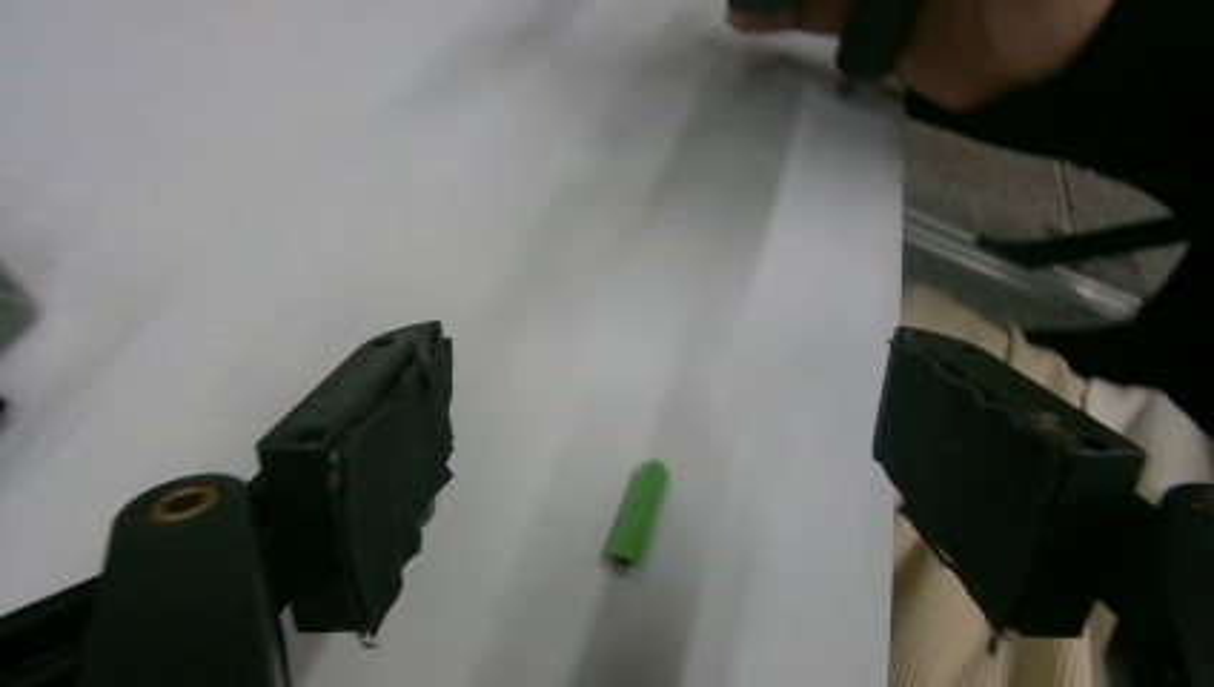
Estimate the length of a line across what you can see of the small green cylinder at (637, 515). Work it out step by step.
Actual size ≈ 2.6 cm
Endpoints: (618, 569), (657, 461)
Size in pixels = √((657 - 618)² + (569 - 461)²) = 115 px
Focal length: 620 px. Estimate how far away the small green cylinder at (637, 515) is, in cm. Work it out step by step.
Depth = focal length · actual size / size in pixels = 620 · 2.6 / 115 = 14.0 cm
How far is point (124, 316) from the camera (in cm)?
14.9
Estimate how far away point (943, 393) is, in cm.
8.6
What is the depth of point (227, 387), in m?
0.144
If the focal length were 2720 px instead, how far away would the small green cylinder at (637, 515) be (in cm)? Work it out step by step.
Depth = focal length · actual size / size in pixels = 2720 · 2.6 / 115 = 61.5 cm
